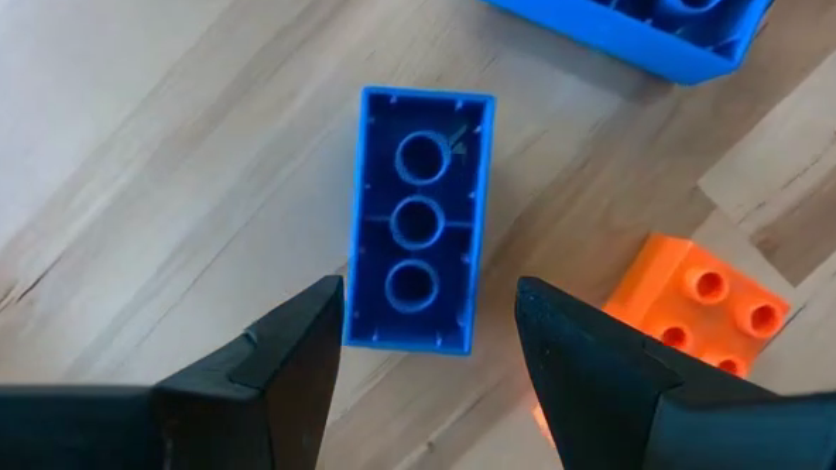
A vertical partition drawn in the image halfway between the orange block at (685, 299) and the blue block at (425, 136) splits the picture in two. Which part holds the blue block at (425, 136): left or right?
left
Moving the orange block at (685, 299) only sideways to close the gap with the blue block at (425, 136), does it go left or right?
left
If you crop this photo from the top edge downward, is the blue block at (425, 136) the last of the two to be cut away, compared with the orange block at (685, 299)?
no
